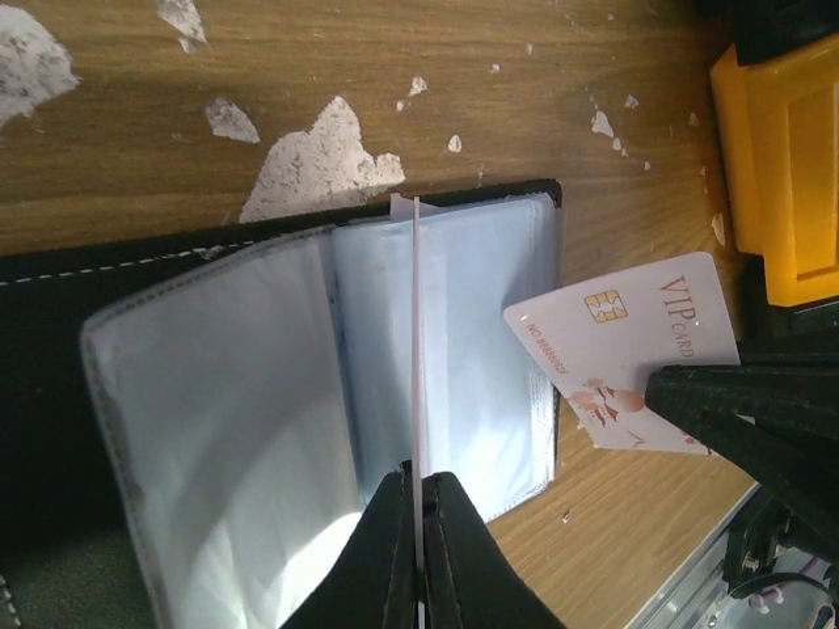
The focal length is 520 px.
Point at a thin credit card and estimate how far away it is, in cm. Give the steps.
Location: (598, 333)
Edge pixels: (560, 390), (734, 343)
Size in the image = √((734 - 560)² + (390 - 343)²) = 180 px
Physical size ≈ 5.3 cm
Depth = focal length × physical size / size in the image = 520 × 5.3 / 180 = 15.3 cm
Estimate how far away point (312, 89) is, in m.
0.11
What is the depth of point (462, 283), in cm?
13.3
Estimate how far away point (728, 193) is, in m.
0.24
